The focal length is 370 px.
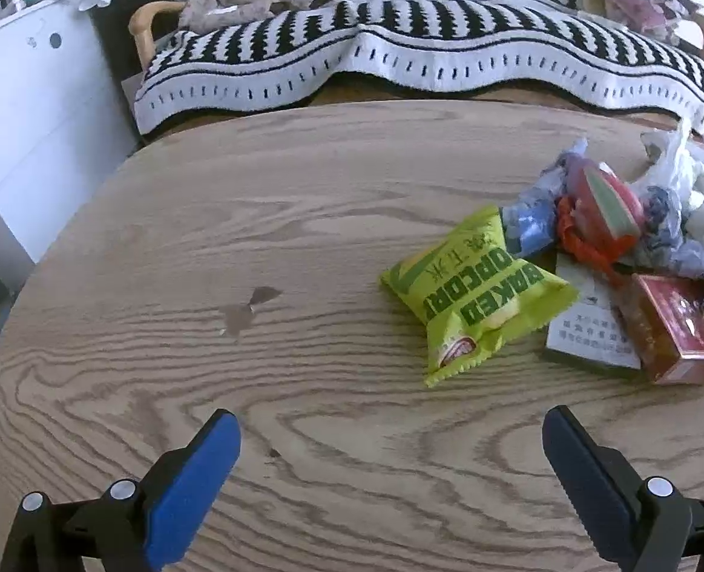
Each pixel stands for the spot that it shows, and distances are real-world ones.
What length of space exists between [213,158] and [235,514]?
0.329 m

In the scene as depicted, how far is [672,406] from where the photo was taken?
139 millimetres

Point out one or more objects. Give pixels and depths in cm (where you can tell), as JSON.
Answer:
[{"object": "white cabinet", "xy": [17, 120]}, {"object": "green popcorn bag", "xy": [477, 295], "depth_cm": 15.1}, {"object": "red box", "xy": [686, 332], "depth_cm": 12.8}, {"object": "oval wooden table", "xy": [277, 525], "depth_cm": 13.9}]

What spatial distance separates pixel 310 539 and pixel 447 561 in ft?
0.193

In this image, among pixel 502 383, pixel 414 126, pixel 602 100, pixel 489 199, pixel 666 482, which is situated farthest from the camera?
pixel 602 100

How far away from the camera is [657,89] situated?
63.3 cm

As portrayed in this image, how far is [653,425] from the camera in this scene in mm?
136

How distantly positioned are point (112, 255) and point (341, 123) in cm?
25.6

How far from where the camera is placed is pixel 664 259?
0.505 feet

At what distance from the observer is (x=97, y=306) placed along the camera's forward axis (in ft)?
0.799

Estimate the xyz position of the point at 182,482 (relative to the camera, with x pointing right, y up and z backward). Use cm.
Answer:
(-4.2, -4.6, -7.4)

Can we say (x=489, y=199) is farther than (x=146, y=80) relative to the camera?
No

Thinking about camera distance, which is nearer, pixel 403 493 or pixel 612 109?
pixel 403 493

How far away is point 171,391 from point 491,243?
186 millimetres

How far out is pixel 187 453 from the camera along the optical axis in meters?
0.083

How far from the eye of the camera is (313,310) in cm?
21.3

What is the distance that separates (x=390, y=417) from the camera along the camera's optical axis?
0.166 metres

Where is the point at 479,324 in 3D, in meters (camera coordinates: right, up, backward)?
(0.054, -0.016, -0.153)
